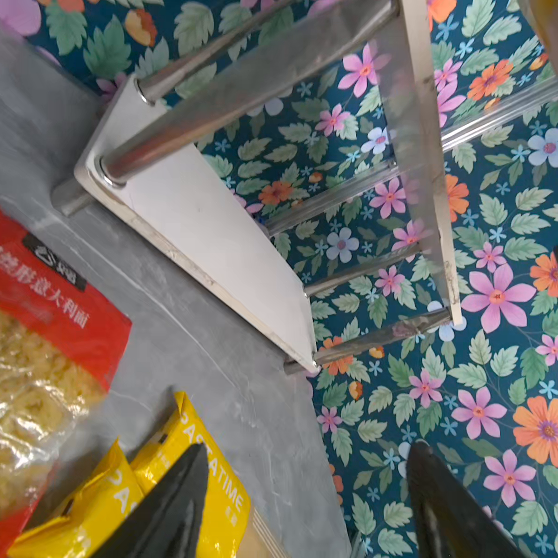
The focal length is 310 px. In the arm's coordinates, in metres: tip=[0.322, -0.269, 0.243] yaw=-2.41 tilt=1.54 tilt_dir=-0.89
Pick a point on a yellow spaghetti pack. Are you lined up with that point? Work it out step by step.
Yellow spaghetti pack: pixel (228, 504)
Spot straight below the gripper: left of the picture
Gap right in the picture ≈ 0.202 m
Gap up in the picture ≈ 0.125 m
Picture right, in the arm's axes = (cos(yaw), sin(yaw)) = (cos(-2.41), sin(-2.41)) = (-0.744, -0.668)
Picture up, in the arm's axes = (-sin(yaw), cos(yaw)) = (0.668, -0.744)
Move = gap right · picture right + gap up · picture up = 0.202 · (-0.744, -0.668) + 0.125 · (0.668, -0.744) = (-0.067, -0.228) m
Target = tip + move = (0.322, -0.269) + (-0.067, -0.228) = (0.255, -0.497) m
Distance to move = √((-0.067)² + (-0.228)²) = 0.238 m
Lined up (within 0.02 m)? 0.238 ≥ 0.02, so no
